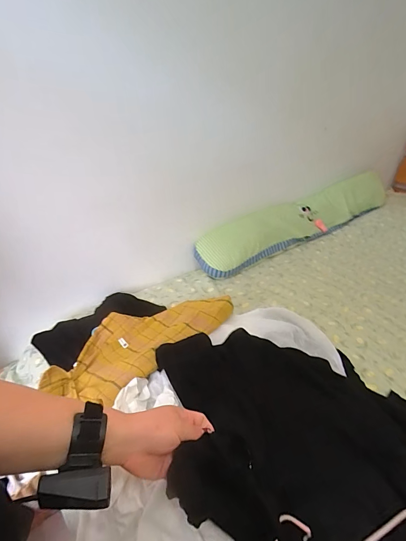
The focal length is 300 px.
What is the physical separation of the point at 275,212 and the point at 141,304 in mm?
667

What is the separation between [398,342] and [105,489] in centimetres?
92.3

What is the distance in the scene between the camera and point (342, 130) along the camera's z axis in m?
0.97

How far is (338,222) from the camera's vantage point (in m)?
1.49

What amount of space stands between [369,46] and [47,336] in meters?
1.16

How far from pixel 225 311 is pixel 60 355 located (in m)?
0.51

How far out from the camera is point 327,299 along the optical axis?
3.522 feet

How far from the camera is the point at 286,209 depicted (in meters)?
1.32

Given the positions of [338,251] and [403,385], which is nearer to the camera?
[403,385]

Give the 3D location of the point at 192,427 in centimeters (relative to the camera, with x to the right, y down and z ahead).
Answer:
(-1.4, 20.2, 39.1)

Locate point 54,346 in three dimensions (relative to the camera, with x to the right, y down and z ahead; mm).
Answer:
(-452, 232, 927)

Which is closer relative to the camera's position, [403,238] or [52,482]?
[52,482]

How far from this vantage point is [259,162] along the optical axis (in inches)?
40.76

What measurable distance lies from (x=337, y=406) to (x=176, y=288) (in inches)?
27.86

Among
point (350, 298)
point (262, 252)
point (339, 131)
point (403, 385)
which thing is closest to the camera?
point (403, 385)

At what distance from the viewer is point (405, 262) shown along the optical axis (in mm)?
1233

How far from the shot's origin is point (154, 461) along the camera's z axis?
36.2cm

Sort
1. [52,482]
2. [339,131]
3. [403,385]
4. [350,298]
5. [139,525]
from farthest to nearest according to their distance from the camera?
1. [350,298]
2. [339,131]
3. [403,385]
4. [139,525]
5. [52,482]

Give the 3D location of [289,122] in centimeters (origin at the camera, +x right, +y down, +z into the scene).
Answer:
(25.1, -43.2, 88.3)

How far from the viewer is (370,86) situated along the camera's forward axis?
0.83 m

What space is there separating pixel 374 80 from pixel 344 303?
669 mm

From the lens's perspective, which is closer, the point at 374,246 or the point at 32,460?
the point at 32,460

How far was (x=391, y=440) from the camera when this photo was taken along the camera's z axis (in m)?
0.59
